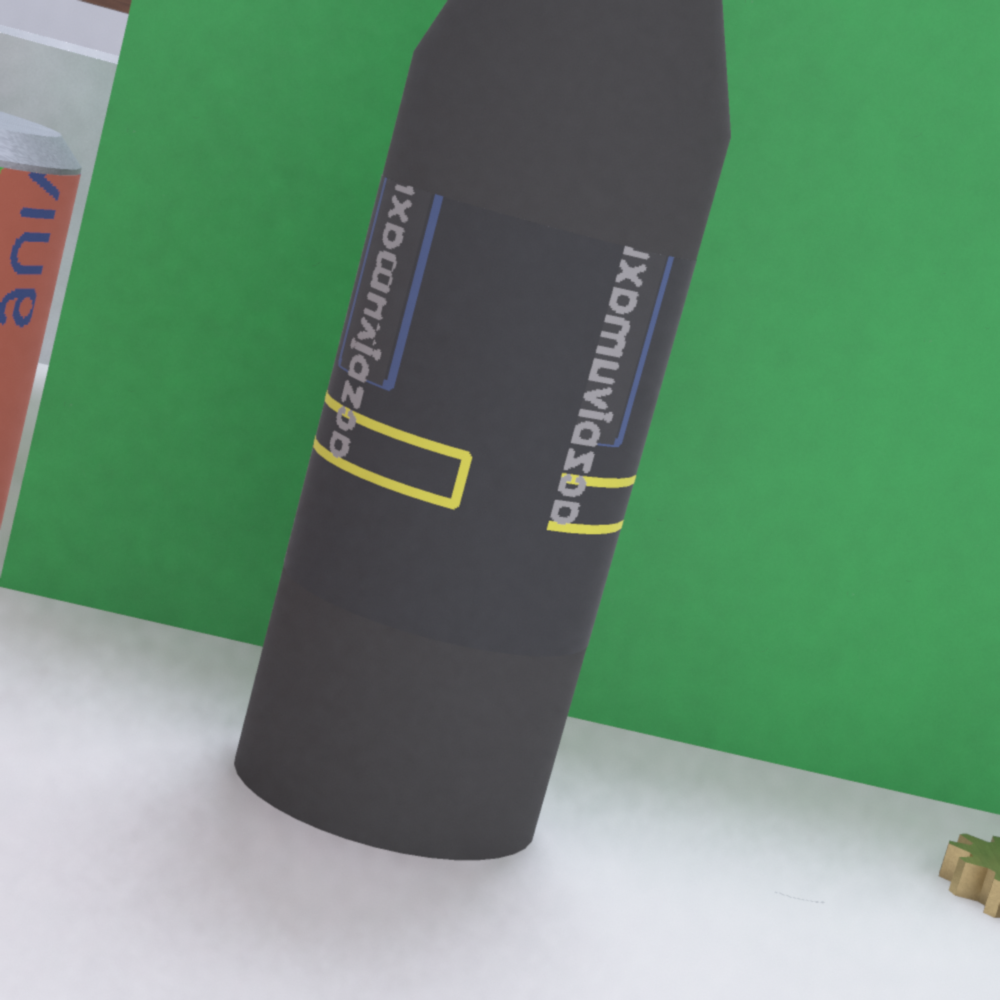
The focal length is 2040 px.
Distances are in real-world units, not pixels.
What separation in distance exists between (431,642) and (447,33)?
0.350 feet

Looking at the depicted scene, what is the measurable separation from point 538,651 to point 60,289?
44.3 centimetres

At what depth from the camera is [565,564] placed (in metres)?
0.36

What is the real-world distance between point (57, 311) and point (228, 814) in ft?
1.43

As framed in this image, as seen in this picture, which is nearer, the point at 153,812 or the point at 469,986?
the point at 469,986

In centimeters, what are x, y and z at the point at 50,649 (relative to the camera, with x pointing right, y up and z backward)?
(-9.5, -3.1, -43.0)

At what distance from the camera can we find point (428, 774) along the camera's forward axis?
0.36 meters

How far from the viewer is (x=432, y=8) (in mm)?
448

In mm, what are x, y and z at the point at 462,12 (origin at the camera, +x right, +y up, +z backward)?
(-7, 85, -356)

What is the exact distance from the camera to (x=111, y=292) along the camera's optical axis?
0.45 meters

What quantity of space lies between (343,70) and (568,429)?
0.13m

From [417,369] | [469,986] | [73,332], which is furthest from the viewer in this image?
[73,332]

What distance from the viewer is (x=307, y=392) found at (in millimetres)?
463

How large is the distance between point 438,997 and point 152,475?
18.5cm

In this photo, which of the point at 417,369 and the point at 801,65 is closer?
the point at 417,369

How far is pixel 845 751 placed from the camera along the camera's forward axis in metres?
0.49

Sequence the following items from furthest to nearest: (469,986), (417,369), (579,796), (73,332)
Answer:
(73,332) → (579,796) → (417,369) → (469,986)

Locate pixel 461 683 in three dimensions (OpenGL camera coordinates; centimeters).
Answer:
(-0.7, -3.3, -36.2)

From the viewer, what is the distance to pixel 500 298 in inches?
13.75

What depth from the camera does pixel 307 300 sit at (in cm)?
45.9

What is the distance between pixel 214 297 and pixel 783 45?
0.458 feet

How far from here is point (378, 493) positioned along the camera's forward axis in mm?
360
